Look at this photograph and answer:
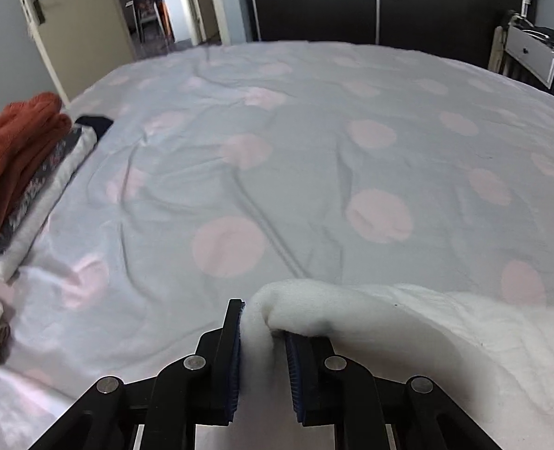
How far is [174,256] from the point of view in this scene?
0.269 metres

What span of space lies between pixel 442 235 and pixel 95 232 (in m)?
0.390

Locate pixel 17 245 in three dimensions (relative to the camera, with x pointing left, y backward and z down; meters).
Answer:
(0.362, -0.280, 0.025)

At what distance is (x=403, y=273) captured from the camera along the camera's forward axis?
238mm

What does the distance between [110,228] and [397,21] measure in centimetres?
153.1

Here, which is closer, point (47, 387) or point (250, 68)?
point (47, 387)

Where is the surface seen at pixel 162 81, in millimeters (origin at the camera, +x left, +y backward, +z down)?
(264, -580, -342)

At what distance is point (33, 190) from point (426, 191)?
1.730 ft

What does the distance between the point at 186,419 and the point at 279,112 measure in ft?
1.395

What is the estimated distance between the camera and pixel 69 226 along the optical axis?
1.027 feet

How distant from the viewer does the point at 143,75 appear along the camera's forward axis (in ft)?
2.118

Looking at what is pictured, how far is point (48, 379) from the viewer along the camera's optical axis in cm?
18.7

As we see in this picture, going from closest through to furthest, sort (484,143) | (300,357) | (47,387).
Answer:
(300,357)
(47,387)
(484,143)

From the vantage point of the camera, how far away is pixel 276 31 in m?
1.275

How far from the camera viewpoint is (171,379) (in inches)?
2.60

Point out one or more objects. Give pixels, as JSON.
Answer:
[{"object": "thick white garment", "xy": [425, 337]}]

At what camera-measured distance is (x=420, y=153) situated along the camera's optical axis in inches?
13.30

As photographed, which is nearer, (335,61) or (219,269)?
(219,269)
